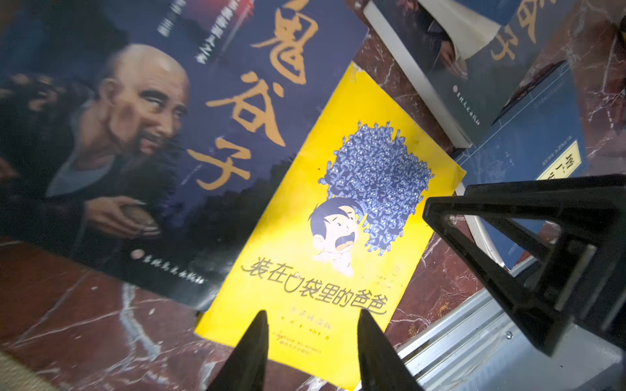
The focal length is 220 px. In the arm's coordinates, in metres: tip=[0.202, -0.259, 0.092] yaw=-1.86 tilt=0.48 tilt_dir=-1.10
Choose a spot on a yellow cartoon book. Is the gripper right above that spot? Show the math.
Yellow cartoon book: at (321, 237)
Spot straight below the gripper: (278, 253)
Offset right in the picture: about 0.034 m
Offset up in the picture: about 0.008 m
Picture right, in the arm's axes = (cos(yaw), sin(yaw)) = (cos(-1.86), sin(-1.86)) = (-0.285, -0.958)
Picture up, in the arm's axes = (-sin(yaw), cos(yaw)) = (0.958, -0.285)
Move = offset right * picture right + offset up * picture up = 0.034 * (-0.285, -0.958) + 0.008 * (0.958, -0.285) = (-0.002, -0.035) m
New position = tip + move = (0.202, -0.259) + (-0.002, -0.035) = (0.200, -0.294) m
Length of the move = sqrt((-0.002)^2 + (-0.035)^2) = 0.035 m
Lined up (within 0.02 m)? 0.035 >= 0.02, so no
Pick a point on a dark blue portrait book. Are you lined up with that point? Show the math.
Dark blue portrait book: at (152, 118)
Spot straight below the gripper: (278, 253)
Offset right in the picture: about -0.070 m
Offset up in the picture: about 0.087 m
Picture right, in the arm's axes = (cos(yaw), sin(yaw)) = (cos(-1.86), sin(-1.86)) = (-0.285, -0.958)
Picture up, in the arm's axes = (-sin(yaw), cos(yaw)) = (0.958, -0.285)
Move = offset right * picture right + offset up * picture up = -0.070 * (-0.285, -0.958) + 0.087 * (0.958, -0.285) = (0.103, 0.042) m
New position = tip + move = (0.202, -0.259) + (0.103, 0.042) = (0.305, -0.217) m
Length of the move = sqrt(0.103^2 + 0.042^2) = 0.111 m
Lined up (within 0.02 m)? 0.111 >= 0.02, so no
